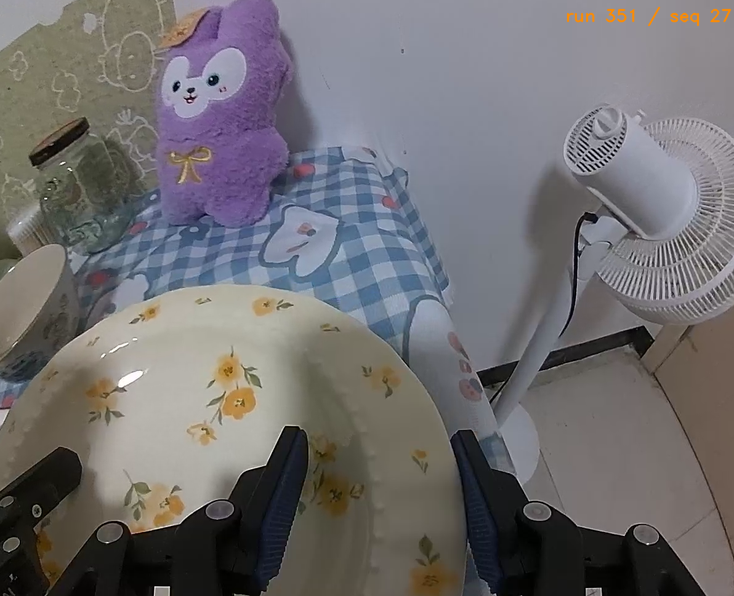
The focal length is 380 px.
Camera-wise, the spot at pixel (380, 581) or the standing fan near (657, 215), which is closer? spot at pixel (380, 581)
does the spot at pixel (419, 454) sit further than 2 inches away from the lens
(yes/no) Yes.
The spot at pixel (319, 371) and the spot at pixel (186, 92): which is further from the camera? spot at pixel (186, 92)
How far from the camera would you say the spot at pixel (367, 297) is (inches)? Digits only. 9.9
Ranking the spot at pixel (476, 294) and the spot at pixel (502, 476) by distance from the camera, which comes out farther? spot at pixel (476, 294)
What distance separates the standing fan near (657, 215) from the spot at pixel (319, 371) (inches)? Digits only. 16.2
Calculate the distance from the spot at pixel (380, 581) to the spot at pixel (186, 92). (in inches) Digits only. 13.7
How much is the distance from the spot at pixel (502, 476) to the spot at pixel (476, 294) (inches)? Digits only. 24.5
